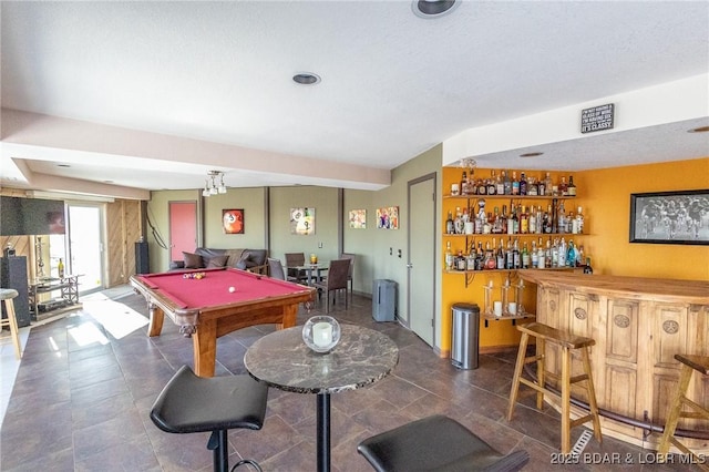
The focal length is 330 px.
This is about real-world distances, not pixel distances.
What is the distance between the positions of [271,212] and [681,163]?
7.00 m

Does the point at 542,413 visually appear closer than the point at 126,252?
Yes

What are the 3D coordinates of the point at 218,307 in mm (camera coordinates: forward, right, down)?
(2930, -1202, 633)

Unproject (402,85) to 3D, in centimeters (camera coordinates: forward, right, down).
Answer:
(224, 33, -101)

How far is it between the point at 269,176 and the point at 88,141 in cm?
216

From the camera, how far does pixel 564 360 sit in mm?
2312

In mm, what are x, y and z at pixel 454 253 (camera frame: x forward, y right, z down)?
(3850, 1167, 200)

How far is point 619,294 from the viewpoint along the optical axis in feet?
7.86

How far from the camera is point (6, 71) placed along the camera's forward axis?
2.04 m

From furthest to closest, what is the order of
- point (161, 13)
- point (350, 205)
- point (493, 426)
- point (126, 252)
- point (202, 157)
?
point (126, 252) > point (350, 205) > point (202, 157) > point (493, 426) > point (161, 13)

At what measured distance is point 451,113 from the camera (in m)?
2.80

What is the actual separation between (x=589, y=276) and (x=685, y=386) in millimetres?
1046

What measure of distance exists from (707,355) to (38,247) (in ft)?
29.6

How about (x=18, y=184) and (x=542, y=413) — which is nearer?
(x=542, y=413)

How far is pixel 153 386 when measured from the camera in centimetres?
319

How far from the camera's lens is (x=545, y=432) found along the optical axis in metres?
2.48

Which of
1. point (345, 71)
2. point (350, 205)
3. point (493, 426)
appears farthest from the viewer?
point (350, 205)

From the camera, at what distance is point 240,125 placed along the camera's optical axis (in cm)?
317

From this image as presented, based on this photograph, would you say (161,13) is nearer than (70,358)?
Yes

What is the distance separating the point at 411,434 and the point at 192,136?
11.6 ft

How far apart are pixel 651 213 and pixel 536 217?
1.07 m

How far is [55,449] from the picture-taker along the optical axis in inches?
90.0

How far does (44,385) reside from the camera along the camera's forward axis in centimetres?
318
